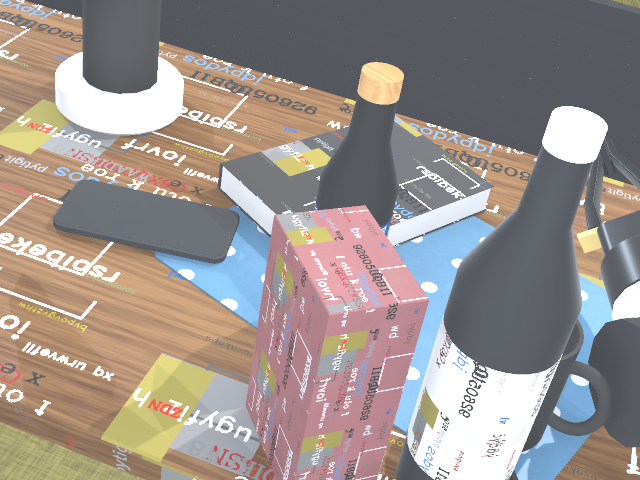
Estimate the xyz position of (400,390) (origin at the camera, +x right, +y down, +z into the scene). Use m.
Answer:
(0.051, 0.096, 0.608)

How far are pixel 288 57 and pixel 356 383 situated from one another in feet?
2.583

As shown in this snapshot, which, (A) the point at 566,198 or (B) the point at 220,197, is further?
(B) the point at 220,197

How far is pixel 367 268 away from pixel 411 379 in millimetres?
211

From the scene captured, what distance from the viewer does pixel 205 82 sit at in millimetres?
1094

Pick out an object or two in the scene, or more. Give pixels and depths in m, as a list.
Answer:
- phone (148, 221): 0.857 m
- bottle (506, 321): 0.541 m

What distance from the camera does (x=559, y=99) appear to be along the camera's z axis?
120.1 centimetres

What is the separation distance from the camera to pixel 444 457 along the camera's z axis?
24.29 inches

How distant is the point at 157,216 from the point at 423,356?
0.273m

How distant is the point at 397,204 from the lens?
898 mm

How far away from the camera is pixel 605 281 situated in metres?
0.767

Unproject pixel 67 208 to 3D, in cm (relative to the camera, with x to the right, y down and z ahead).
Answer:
(-22.6, -2.8, 85.4)

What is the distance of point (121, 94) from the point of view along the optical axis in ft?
3.203

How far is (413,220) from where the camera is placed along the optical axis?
893mm

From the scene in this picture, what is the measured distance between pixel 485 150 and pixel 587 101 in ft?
0.678

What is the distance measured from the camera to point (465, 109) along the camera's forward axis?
49.26 inches

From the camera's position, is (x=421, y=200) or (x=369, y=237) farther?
(x=421, y=200)

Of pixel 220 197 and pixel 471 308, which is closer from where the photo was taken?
pixel 471 308
